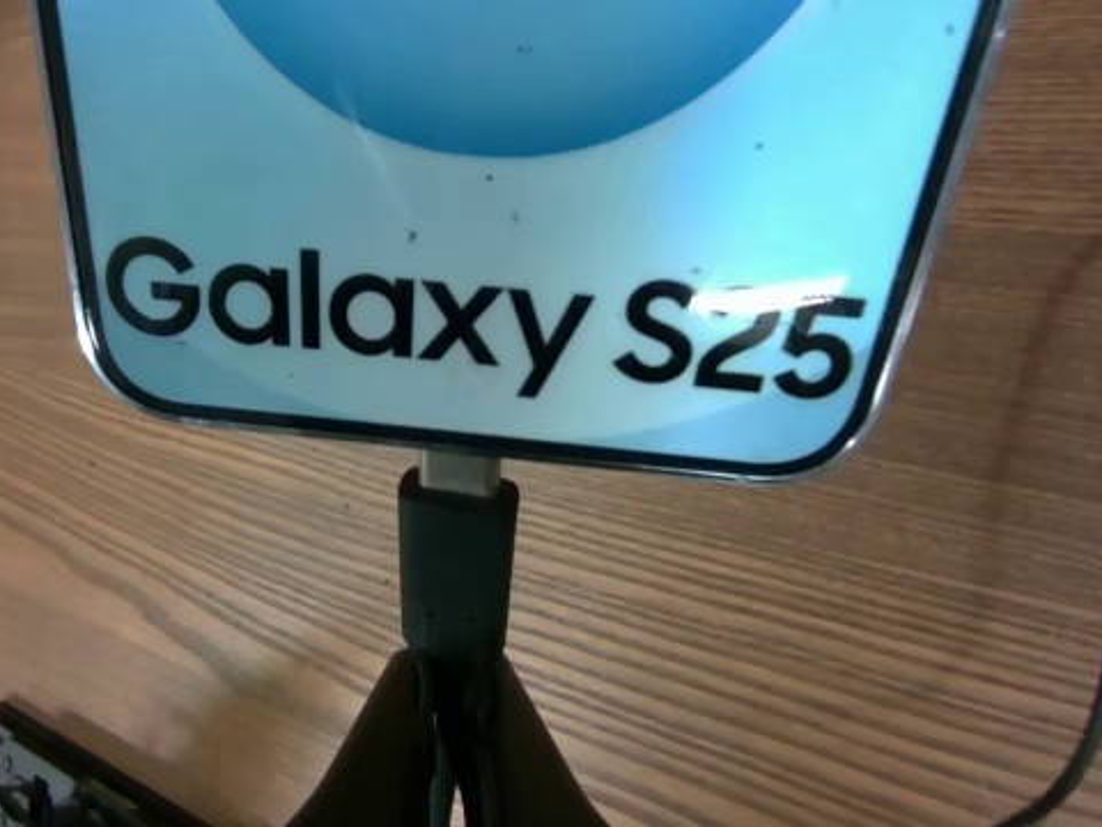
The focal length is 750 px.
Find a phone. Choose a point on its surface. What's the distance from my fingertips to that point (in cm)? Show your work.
Where the fingertips would meet: at (450, 685), depth ≈ 9.5 cm
Phone: at (513, 228), depth ≈ 5.9 cm
Forward = object depth − fingertip depth = 5.9 − 9.5 = -3.6 cm
Right of the fingertips ≈ 0.5 cm
Down from the fingertips ≈ -4.9 cm
Distance = √(forward² + right² + down²) = √((-3.6)² + 0.5² + (-4.9)²) = 6.1 cm
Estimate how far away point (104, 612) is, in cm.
46.4
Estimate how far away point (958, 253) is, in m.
0.25
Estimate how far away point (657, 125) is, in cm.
5.5
